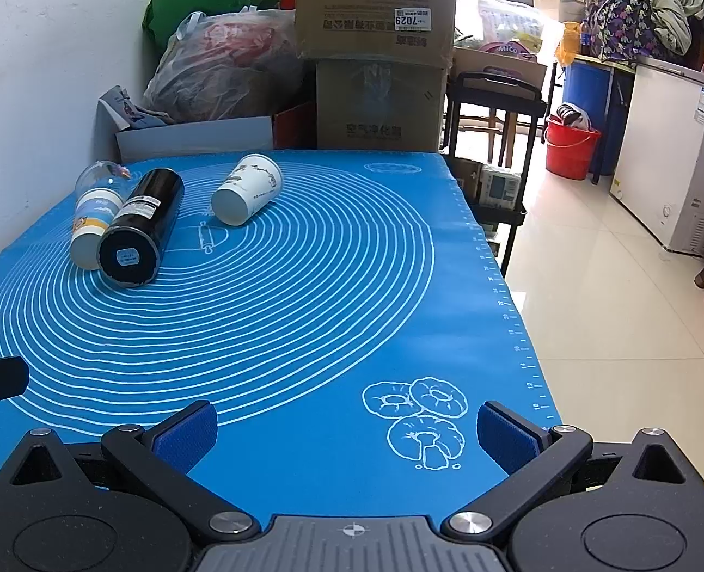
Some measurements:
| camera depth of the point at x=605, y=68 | 177.3 centimeters |
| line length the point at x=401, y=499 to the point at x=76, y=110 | 84.8 centimeters |
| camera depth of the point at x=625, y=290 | 120.9 centimeters |
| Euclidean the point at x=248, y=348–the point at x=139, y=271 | 15.9 centimeters |
